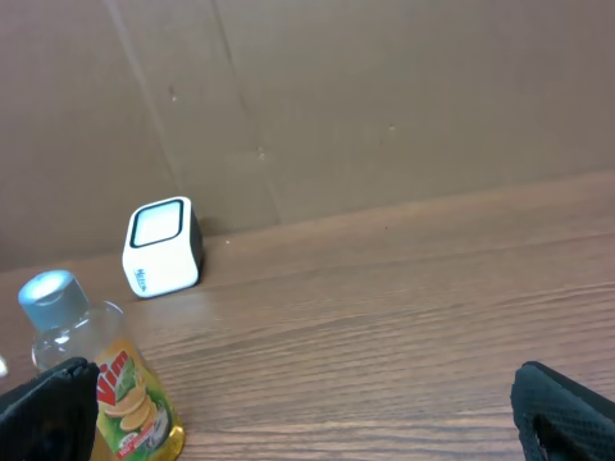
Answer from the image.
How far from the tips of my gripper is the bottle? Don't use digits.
twenty-two centimetres
